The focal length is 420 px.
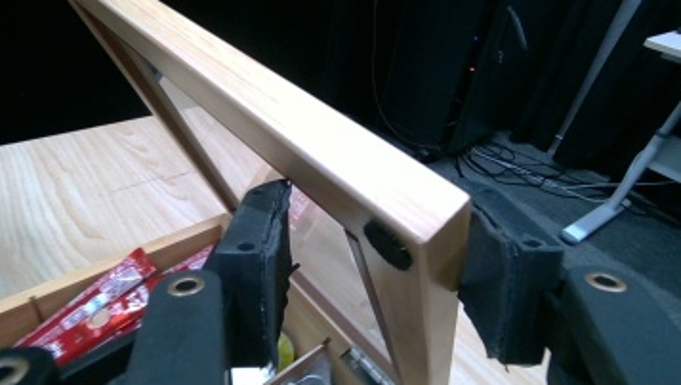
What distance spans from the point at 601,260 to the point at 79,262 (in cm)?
166.4

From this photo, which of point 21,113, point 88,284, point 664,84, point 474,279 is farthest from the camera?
point 664,84

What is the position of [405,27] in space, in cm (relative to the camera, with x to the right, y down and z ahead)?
(24.5, -62.3, 155.0)

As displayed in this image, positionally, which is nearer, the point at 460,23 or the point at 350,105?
the point at 460,23

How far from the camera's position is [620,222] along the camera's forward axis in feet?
5.692

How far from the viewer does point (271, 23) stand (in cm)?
140.6

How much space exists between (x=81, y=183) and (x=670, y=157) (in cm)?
189.7

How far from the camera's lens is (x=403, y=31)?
1.557 meters

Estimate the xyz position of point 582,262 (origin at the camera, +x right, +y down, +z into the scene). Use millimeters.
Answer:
(865, 248, 1495)

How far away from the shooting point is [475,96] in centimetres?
169.9

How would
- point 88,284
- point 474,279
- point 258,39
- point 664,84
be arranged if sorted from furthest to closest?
point 664,84
point 258,39
point 88,284
point 474,279

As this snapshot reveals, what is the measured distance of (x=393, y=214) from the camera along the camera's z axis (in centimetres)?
7.1

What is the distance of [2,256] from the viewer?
0.374m

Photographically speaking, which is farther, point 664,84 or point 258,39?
point 664,84

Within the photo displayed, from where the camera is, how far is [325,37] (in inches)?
60.35

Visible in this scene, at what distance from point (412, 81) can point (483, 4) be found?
0.371 metres

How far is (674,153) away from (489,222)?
1.920 meters

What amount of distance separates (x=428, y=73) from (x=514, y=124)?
2.626ft

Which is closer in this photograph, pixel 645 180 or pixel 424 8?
pixel 424 8

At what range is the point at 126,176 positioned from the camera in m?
0.491

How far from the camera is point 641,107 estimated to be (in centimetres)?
175.7

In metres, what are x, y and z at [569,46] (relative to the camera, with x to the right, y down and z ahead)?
(1.023, -0.653, 1.843)

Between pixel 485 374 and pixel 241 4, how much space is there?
1.276 meters
